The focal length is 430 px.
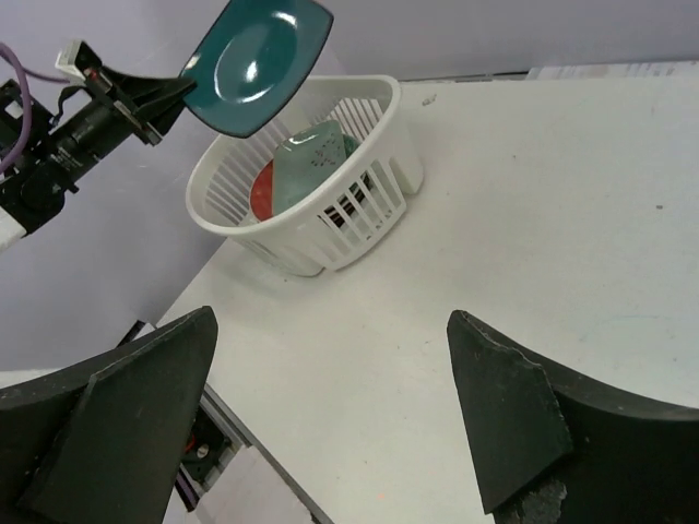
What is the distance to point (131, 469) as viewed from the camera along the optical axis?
91 mm

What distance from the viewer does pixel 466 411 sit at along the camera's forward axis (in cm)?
12.4

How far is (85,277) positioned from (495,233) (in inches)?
28.63

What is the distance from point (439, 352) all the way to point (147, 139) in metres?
0.454

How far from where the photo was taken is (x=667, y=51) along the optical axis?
0.583 m

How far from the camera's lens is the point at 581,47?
651 millimetres

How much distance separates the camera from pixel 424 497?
0.425 meters

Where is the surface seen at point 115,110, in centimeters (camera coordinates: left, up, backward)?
(28.5, 19.2, -51.5)

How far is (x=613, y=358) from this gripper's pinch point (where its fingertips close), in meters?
0.374

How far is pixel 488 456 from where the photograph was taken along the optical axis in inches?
4.17

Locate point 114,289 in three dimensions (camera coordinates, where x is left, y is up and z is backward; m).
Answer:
(0.462, -0.042, -0.833)

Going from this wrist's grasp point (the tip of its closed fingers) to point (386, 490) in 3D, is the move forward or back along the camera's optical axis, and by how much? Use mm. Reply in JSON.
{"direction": "forward", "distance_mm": 299}

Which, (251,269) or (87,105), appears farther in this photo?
(251,269)

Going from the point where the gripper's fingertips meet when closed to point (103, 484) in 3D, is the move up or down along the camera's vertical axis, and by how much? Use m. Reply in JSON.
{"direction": "down", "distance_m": 0.025}

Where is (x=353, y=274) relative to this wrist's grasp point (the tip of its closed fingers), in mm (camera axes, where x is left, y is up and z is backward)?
(-12, 7, -507)

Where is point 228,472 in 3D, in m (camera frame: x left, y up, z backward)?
(0.161, -0.271, -0.566)

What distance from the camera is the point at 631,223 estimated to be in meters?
0.474

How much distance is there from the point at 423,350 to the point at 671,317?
25.2 centimetres

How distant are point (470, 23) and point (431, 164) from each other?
0.864 ft

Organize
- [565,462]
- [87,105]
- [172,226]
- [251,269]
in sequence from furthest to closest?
[172,226], [251,269], [87,105], [565,462]

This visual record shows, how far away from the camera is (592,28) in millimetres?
618

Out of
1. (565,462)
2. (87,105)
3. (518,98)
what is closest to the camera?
(565,462)

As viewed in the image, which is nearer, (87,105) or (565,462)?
(565,462)

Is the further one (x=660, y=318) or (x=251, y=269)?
(x=251, y=269)

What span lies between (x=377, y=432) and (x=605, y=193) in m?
0.394

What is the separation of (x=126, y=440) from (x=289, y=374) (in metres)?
0.533

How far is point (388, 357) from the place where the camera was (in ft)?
1.772
